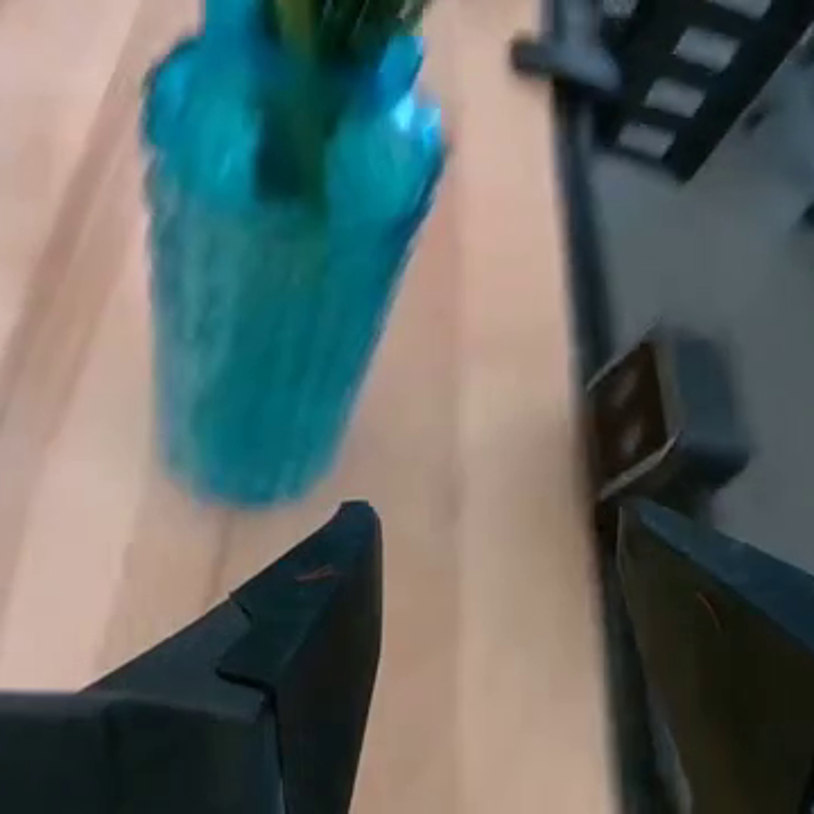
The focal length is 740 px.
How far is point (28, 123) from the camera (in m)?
0.262
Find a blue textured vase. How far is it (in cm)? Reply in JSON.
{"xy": [295, 148], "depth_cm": 11.5}
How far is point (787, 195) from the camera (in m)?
1.829
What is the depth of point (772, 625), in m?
0.066
